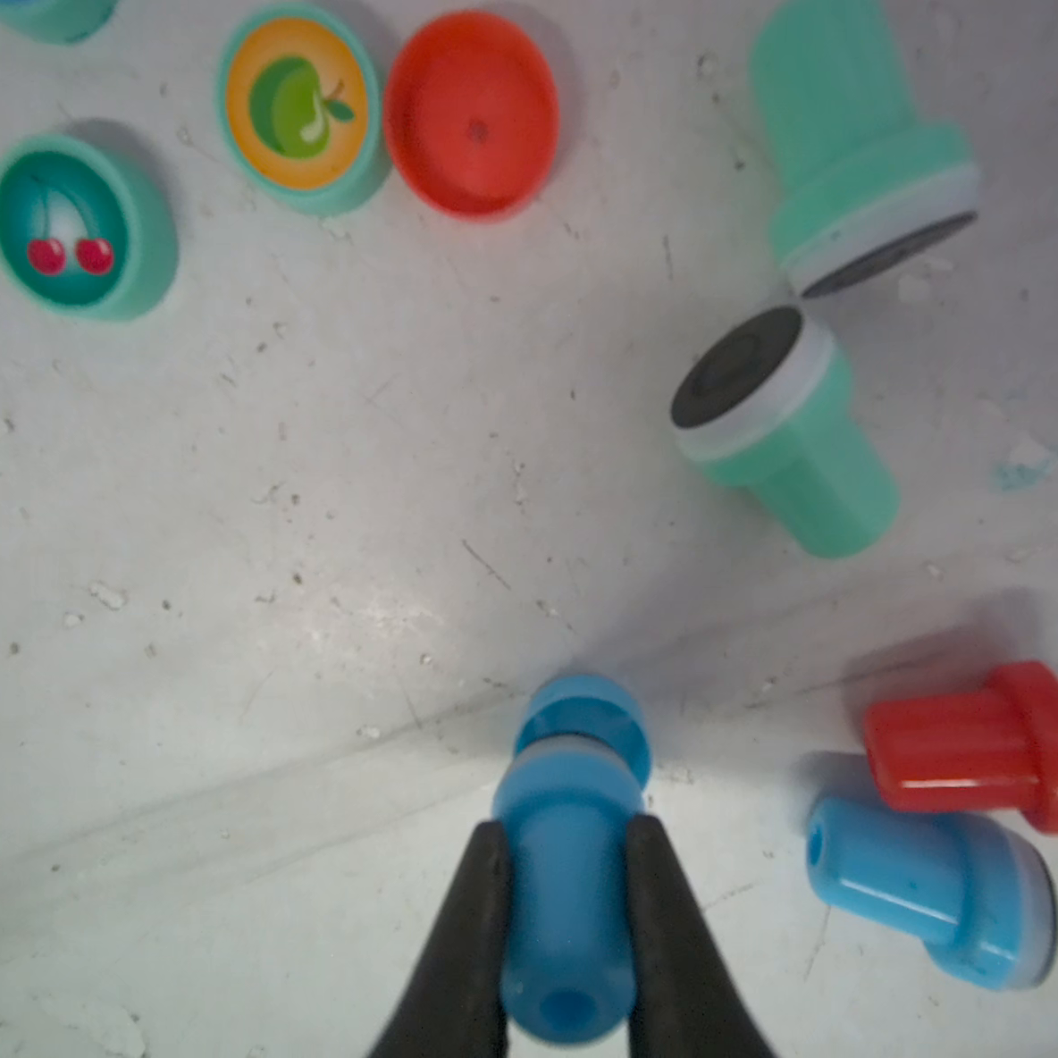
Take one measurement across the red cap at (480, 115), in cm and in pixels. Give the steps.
True size ~ 2.7 cm
Edge pixels: (384, 115), (558, 115)
Apparent size = 558 - 384 = 174 px
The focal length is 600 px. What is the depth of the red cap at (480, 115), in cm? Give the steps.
Depth = focal length * true size / apparent size = 600 * 2.7 / 174 = 9.3 cm
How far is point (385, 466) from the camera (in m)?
0.111
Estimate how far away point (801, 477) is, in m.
0.088
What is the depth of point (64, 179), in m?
0.095
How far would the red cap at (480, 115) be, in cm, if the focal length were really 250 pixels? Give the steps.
Depth = focal length * true size / apparent size = 250 * 2.7 / 174 = 3.9 cm
